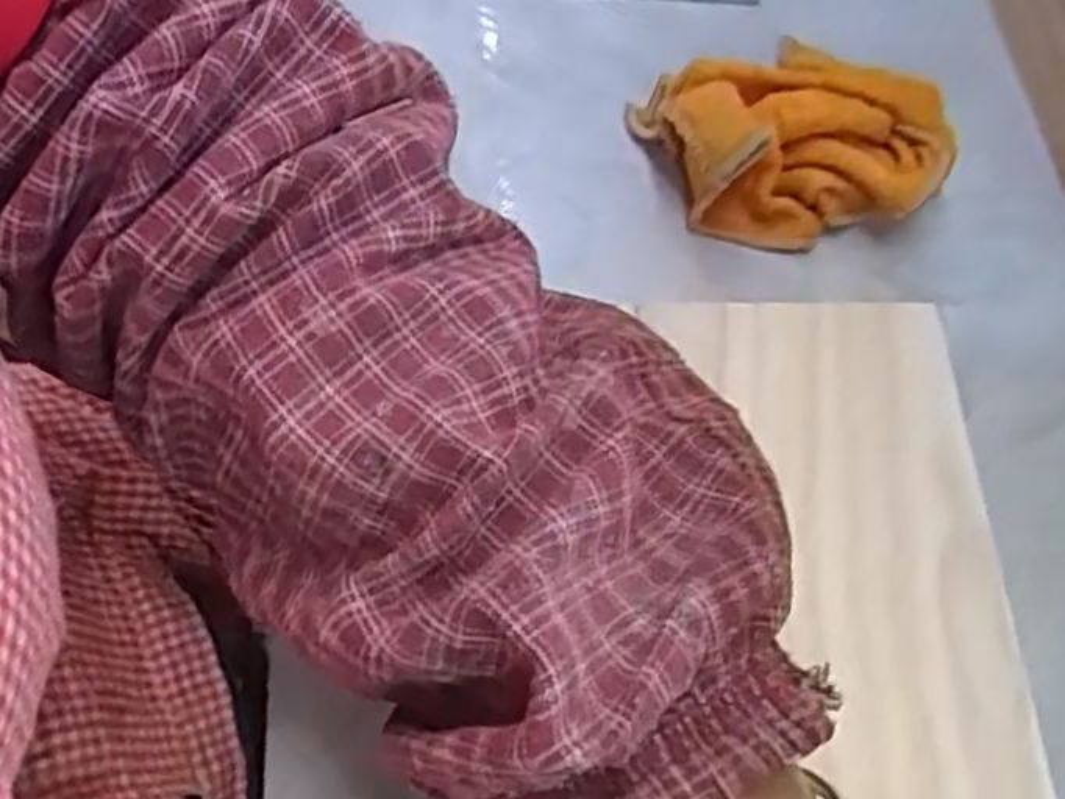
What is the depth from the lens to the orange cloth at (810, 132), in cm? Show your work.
Opposite edges: (629, 132), (954, 132)
Actual size across the line of sight ≈ 12.5 cm
Apparent size = 954 - 629 = 325 px
Focal length ≈ 1000 px
Depth = focal length × actual size / apparent size = 1000 × 12.5 / 325 = 38.5 cm
